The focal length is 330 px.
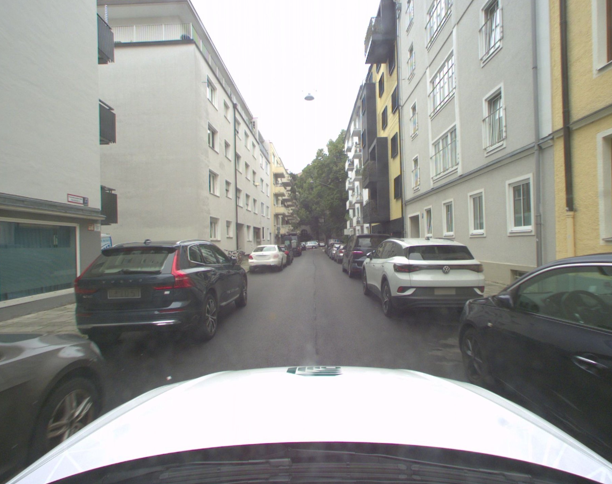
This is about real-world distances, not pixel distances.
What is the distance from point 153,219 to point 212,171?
4740mm

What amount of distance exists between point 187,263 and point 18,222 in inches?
186

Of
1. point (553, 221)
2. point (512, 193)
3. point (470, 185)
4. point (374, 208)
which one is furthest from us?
point (374, 208)

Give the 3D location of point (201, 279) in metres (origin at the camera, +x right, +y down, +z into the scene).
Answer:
(-1.62, 0.57, 5.13)

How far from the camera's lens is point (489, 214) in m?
10.6

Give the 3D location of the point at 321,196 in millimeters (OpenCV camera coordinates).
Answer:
(2578, -7789, 56717)

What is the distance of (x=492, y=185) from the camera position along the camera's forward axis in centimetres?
1041

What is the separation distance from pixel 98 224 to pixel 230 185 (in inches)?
609

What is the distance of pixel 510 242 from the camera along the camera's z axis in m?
9.54

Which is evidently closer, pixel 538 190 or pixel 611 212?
pixel 611 212

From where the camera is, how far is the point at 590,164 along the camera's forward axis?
22.1 ft

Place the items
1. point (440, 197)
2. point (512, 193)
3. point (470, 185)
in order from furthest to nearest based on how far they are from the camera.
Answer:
point (440, 197) > point (470, 185) > point (512, 193)

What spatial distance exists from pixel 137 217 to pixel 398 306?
16146mm

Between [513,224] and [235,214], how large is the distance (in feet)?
65.0

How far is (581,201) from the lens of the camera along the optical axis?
700 cm

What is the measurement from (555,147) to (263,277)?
11625 millimetres

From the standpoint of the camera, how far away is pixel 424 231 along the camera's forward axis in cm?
1700

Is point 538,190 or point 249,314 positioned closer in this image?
point 249,314

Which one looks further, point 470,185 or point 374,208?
point 374,208

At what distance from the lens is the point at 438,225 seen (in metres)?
15.0

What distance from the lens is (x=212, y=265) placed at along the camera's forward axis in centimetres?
633

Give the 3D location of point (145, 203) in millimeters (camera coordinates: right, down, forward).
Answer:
(-8701, -2040, 17909)

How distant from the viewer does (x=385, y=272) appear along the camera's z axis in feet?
22.1
